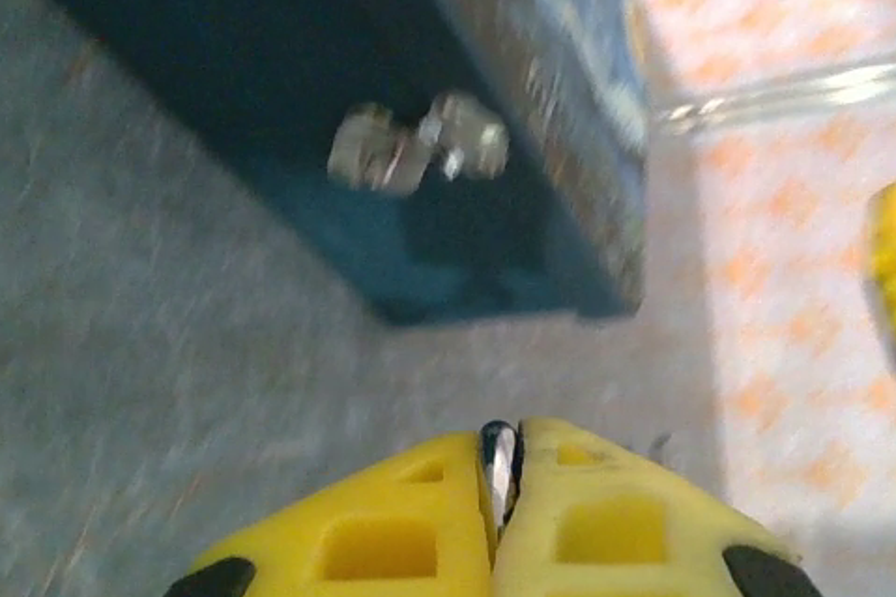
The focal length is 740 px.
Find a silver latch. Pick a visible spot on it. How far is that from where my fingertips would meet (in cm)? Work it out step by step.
Where the fingertips would meet: at (508, 465), depth ≈ 9.4 cm
Silver latch: at (378, 154), depth ≈ 15.2 cm
Forward = object depth - fingertip depth = 15.2 - 9.4 = 5.8 cm
Right of the fingertips ≈ -2.6 cm
Down from the fingertips ≈ -4.3 cm
Distance = √(forward² + right² + down²) = √(5.8² + (-2.6)² + (-4.3)²) = 7.7 cm
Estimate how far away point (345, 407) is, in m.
0.199
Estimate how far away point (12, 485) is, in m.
0.119
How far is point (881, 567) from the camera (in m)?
0.658
